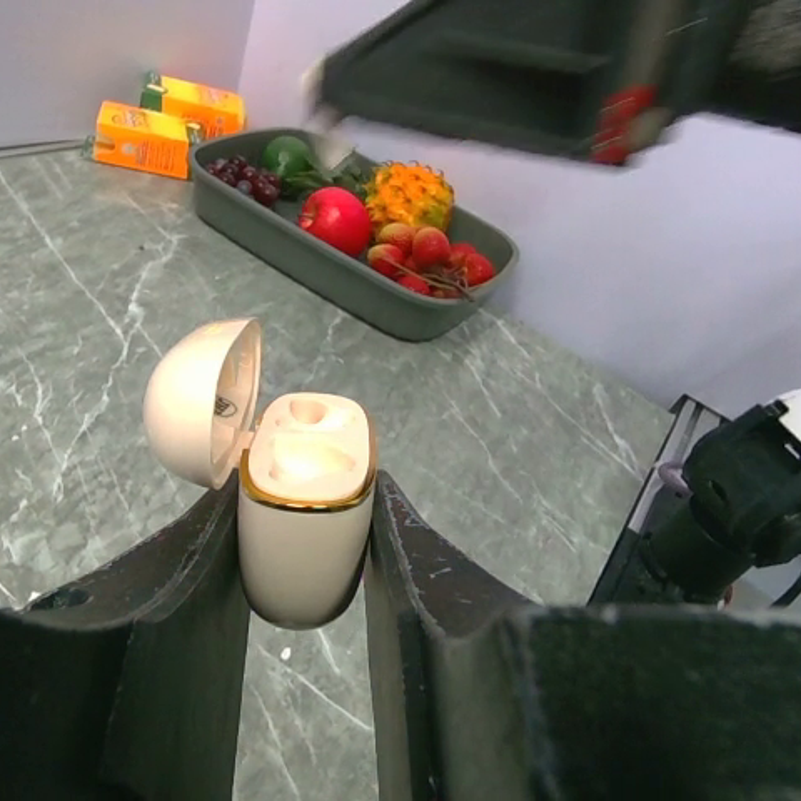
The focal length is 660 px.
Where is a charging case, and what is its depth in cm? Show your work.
Position in the image: (302, 459)
Edges: (195, 330), (354, 583)
Span in the image = sqrt((354 - 195)^2 + (583 - 330)^2) = 299 px
True span: about 5.1 cm
Depth = focal length * true span / span in the image = 660 * 5.1 / 299 = 11.3 cm
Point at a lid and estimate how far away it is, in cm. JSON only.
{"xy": [199, 408], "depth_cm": 10.0}
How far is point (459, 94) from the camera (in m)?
0.186
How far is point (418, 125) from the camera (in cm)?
19.0
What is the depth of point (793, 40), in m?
0.180
